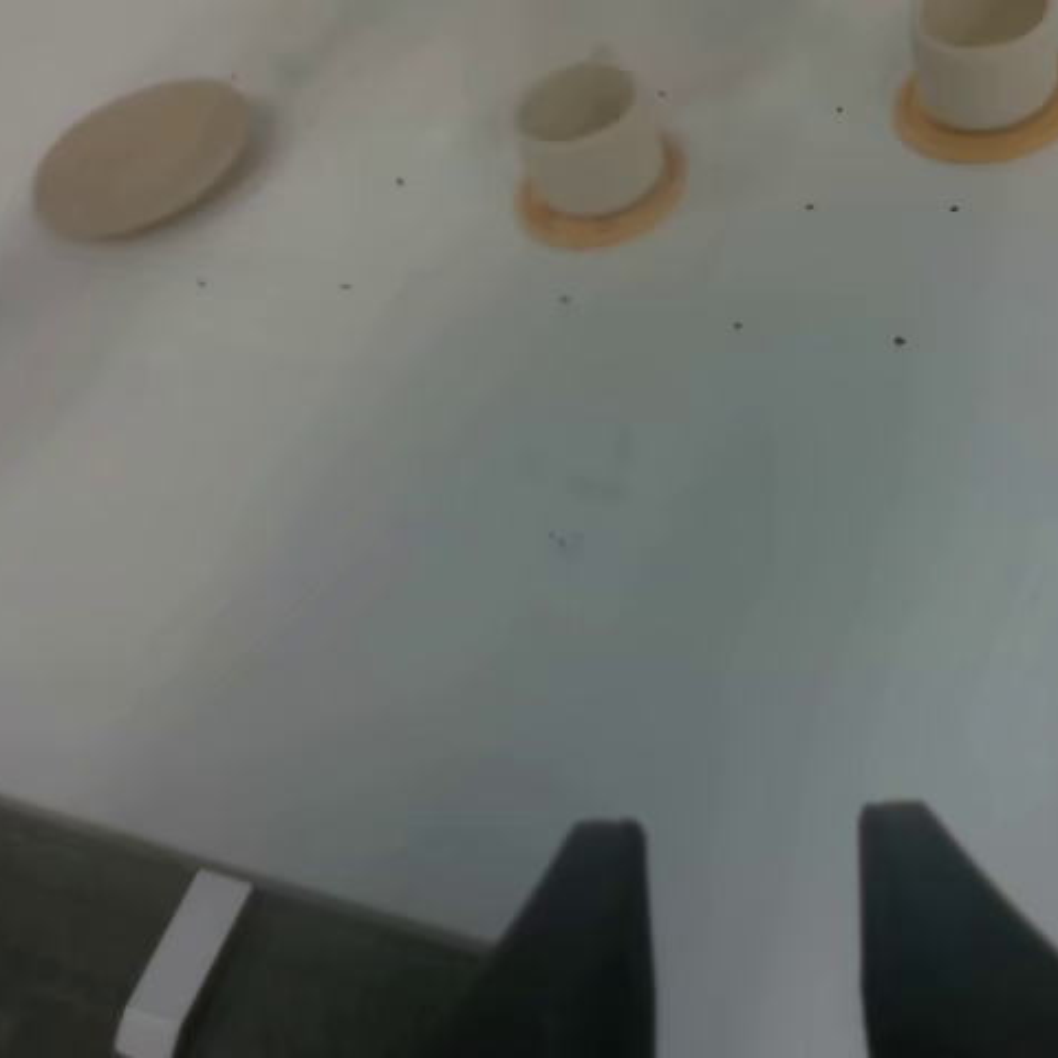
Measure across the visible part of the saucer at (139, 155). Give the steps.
True span ≈ 8.8 cm
Opposite edges: (35, 214), (252, 106)
Span in the image = √((252 − 35)² + (214 − 106)²) = 242 px
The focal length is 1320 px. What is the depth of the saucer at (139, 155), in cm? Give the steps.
Distance = focal length × true span / span in the image = 1320 × 8.8 / 242 = 48.0 cm
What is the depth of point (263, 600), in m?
0.355
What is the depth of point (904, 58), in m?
0.437
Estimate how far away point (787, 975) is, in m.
0.263
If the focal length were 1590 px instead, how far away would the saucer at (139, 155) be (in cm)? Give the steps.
Distance = focal length × true span / span in the image = 1590 × 8.8 / 242 = 57.8 cm
